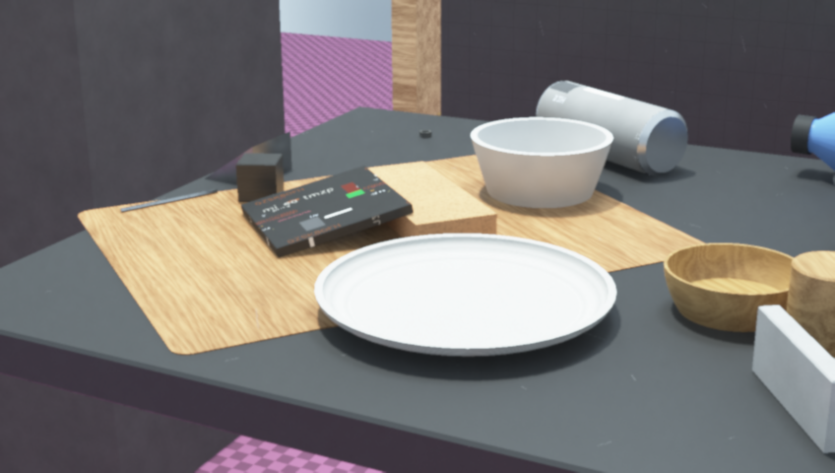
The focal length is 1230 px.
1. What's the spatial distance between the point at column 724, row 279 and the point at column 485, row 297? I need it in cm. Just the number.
14.8
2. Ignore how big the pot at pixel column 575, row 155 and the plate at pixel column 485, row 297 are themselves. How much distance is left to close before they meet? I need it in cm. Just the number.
9.7
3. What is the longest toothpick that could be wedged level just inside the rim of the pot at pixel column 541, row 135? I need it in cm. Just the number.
9.7
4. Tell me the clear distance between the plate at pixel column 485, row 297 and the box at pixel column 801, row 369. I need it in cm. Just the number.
8.2
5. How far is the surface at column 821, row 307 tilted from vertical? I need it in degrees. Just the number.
0
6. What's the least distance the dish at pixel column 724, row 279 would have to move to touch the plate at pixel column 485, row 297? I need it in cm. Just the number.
3.0
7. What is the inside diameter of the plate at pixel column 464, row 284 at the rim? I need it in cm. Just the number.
16.6
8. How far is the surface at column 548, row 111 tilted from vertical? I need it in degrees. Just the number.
14
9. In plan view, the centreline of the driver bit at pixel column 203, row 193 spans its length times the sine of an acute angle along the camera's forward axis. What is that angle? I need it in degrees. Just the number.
36
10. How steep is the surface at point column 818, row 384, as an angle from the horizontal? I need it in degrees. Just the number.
90
